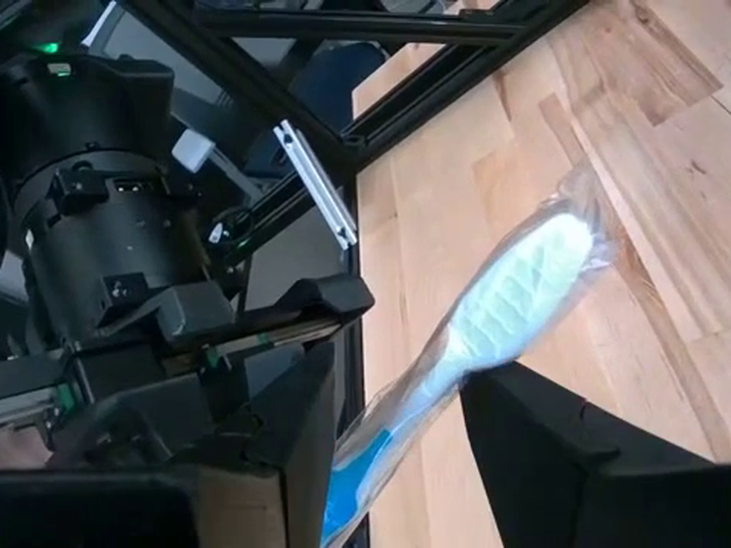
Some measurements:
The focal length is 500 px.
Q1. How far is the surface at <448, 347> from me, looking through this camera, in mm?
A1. Looks like 97 millimetres.

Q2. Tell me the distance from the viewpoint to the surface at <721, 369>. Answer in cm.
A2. Close to 24.5 centimetres.

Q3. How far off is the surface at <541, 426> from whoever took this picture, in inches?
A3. Roughly 2.7 inches.

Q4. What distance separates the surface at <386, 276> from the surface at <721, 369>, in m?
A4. Just about 0.272 metres.

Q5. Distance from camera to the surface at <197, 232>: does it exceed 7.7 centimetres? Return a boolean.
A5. True

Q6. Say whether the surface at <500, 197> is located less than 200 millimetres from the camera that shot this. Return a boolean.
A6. False

